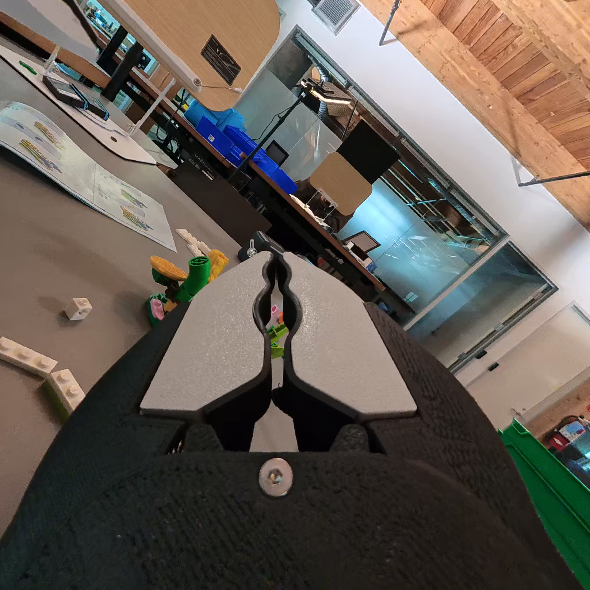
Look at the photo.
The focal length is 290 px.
<question>Report the depth value at the surface at (x=541, y=334).</question>
<answer>421.8 cm</answer>
<question>Report the depth value at the surface at (x=294, y=26).</question>
<answer>331.2 cm</answer>
<question>Report the depth value at the surface at (x=142, y=203).</question>
<answer>35.9 cm</answer>
<question>Report the depth value at the surface at (x=223, y=384).</question>
<answer>7.0 cm</answer>
<question>Report the depth value at the surface at (x=119, y=561).</question>
<answer>4.3 cm</answer>
<question>Report the depth value at the surface at (x=566, y=171).</question>
<answer>355.8 cm</answer>
<question>How far would I have to move to get from the surface at (x=65, y=234) to the surface at (x=541, y=334) in a straight line?</question>
<answer>533.4 cm</answer>
<question>Guess how far the surface at (x=65, y=234) is from the lens.</question>
<answer>20.7 cm</answer>
